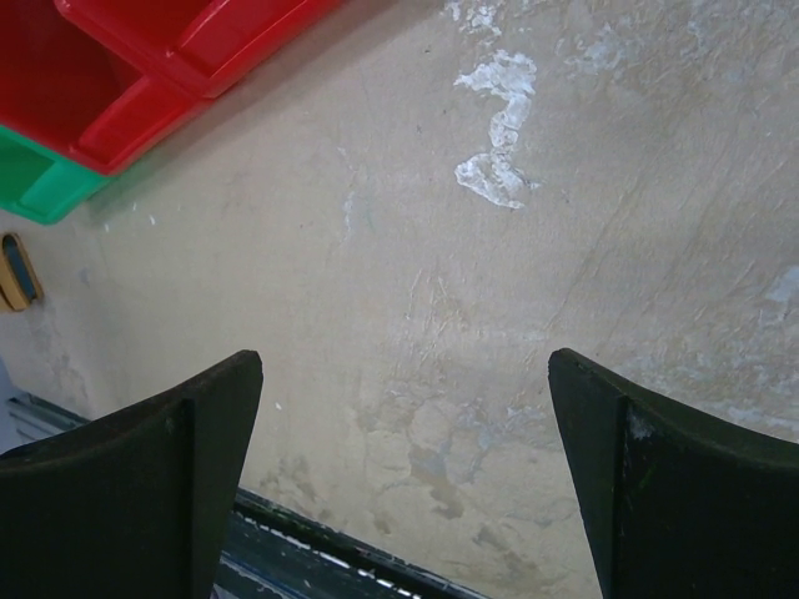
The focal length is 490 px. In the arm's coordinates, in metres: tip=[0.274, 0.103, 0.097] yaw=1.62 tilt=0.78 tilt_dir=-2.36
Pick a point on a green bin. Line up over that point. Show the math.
Green bin: pixel (43, 184)
Where the gripper would land: (514, 286)
Offset right in the image ≈ -0.323 m
Offset up in the image ≈ 0.034 m
Image right, in the arm's axes = (cos(yaw), sin(yaw)) = (cos(1.62), sin(1.62)) = (-0.049, 0.999)
Image up, in the arm's axes = (-sin(yaw), cos(yaw)) = (-0.999, -0.049)
Move = offset right × image right + offset up × image up = -0.323 × (-0.049, 0.999) + 0.034 × (-0.999, -0.049) = (-0.018, -0.324) m
Target = tip + move = (0.274, 0.103) + (-0.018, -0.324) = (0.256, -0.221) m
Length of the move = √((-0.018)² + (-0.324)²) = 0.324 m
Lined up before moving (within 0.02 m)? 0.324 ≥ 0.02, so no
